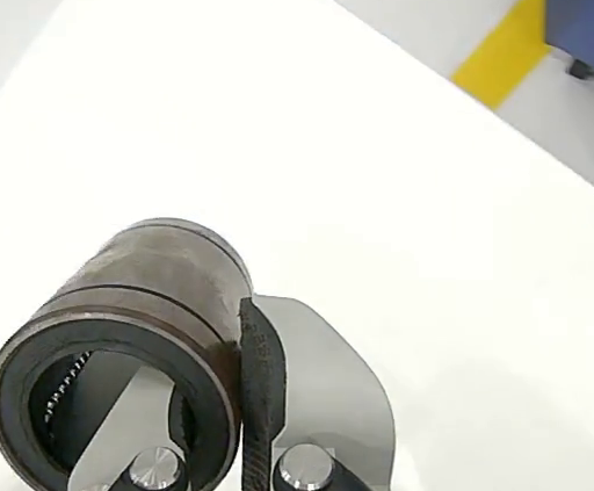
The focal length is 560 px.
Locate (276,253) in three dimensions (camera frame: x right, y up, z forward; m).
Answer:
(-0.014, -0.005, 0.273)

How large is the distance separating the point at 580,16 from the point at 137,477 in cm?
87.3

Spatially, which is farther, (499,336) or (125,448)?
(499,336)

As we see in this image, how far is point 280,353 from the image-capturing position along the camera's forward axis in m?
0.103

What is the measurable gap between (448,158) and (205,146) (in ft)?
0.421

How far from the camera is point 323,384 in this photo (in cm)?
9.6

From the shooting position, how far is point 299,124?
0.936ft

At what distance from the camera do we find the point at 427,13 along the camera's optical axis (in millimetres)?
1031

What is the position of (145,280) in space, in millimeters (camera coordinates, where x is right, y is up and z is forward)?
(-34, -8, 117)

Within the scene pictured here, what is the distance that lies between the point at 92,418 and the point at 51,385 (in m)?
0.012

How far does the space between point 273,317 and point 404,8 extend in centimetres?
105.1

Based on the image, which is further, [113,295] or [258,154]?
[258,154]

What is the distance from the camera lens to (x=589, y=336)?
0.693 feet

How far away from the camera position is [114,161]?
0.329 m

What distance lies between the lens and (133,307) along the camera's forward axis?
10.6 centimetres

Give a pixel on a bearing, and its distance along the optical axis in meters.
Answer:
(165,278), 0.120 meters

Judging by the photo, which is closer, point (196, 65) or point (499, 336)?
point (499, 336)

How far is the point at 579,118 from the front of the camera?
0.936m
